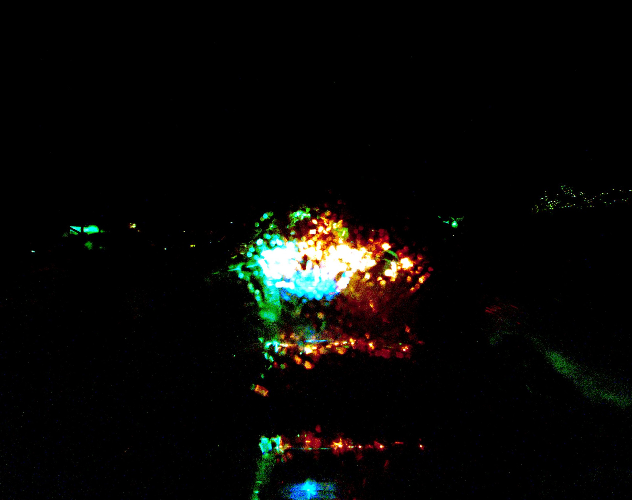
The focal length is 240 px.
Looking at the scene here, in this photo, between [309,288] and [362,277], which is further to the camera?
[362,277]

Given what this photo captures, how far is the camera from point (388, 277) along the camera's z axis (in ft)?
33.3

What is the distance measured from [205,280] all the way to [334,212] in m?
39.6

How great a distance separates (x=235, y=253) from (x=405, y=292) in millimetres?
27885

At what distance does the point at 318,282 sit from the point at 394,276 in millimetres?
5226

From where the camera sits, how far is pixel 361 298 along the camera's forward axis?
7.48 metres

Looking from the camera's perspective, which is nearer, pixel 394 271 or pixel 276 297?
pixel 276 297

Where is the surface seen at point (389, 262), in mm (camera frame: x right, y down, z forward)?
(3001, 610, 10292)

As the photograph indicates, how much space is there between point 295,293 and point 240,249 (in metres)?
28.0

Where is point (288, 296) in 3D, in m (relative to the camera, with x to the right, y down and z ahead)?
(-0.84, 1.26, 6.22)

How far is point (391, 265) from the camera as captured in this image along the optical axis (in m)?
10.3

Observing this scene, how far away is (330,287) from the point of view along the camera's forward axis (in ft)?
20.4

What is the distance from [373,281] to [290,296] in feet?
17.1

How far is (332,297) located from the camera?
6175mm

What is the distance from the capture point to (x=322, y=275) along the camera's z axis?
6249mm

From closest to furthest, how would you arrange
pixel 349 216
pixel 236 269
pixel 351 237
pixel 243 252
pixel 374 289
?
pixel 374 289
pixel 236 269
pixel 243 252
pixel 351 237
pixel 349 216

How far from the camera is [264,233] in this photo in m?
15.8

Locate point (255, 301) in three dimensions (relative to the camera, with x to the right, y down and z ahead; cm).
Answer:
(-195, 156, 714)

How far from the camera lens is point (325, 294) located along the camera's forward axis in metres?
6.17

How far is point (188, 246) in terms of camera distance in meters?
18.9

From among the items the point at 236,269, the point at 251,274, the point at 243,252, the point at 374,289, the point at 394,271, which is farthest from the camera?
the point at 243,252

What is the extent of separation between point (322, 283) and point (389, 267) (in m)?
5.03

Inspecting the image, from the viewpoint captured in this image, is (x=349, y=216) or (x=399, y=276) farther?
(x=349, y=216)
